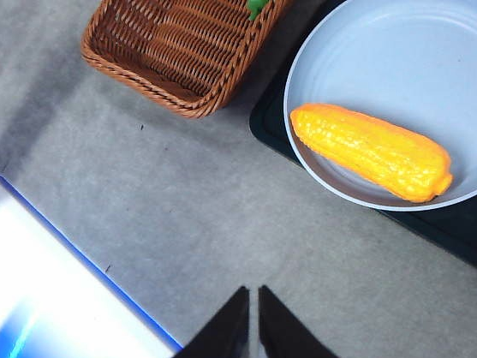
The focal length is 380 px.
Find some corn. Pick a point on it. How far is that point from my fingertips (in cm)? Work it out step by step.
Where the fingertips would meet: pixel (254, 297), depth: about 12.3 cm
Corn: pixel (372, 150), depth: about 29.2 cm
Ahead = object depth - fingertip depth = 29.2 - 12.3 = 16.9 cm
Right of the fingertips: about 9.0 cm
Down from the fingertips: about -7.0 cm
Total distance = sqrt(ahead^2 + right^2 + down^2) = sqrt(16.9^2 + 9.0^2 + (-7.0)^2) = 20.4 cm
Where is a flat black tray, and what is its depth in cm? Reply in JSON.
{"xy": [476, 231], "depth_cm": 29.2}
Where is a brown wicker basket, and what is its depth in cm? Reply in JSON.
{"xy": [177, 42], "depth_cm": 42.9}
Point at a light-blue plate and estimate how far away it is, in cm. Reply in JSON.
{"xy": [417, 51], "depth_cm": 33.5}
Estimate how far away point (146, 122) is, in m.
0.436
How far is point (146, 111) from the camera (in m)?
0.440
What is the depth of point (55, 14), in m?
0.539
